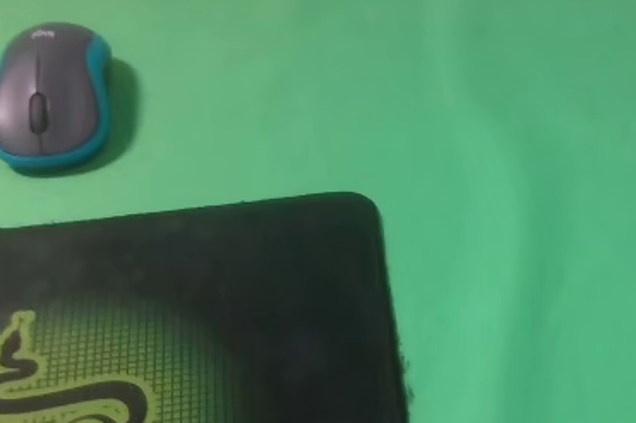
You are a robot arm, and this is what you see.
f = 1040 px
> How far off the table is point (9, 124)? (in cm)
2.1
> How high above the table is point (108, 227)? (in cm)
0.0
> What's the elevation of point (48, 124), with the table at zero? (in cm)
2.1
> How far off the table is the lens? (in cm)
35.6
